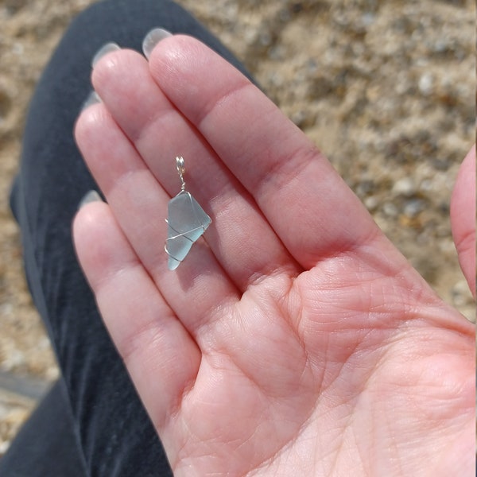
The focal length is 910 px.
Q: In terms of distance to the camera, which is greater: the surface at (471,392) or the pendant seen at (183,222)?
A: Probably the pendant seen at (183,222).
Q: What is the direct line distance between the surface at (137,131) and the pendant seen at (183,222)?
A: ~28mm
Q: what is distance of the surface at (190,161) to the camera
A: 234mm, roughly.
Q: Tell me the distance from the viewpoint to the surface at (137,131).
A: 238mm.
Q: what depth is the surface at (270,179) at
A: I'd say 225mm.
